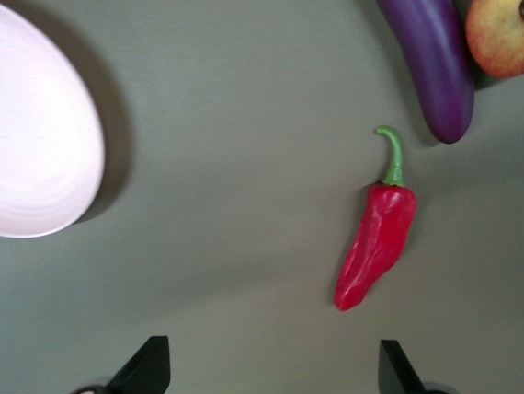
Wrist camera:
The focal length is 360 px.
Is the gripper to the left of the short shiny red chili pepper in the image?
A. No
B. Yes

B.

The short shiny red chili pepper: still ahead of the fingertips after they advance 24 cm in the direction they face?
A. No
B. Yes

A.

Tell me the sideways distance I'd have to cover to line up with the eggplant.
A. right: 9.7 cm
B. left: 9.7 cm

A.

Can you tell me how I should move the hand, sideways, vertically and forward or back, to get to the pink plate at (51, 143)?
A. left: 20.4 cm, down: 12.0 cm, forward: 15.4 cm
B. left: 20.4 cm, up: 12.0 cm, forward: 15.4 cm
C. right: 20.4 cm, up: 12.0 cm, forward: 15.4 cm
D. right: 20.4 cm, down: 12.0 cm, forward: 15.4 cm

B.

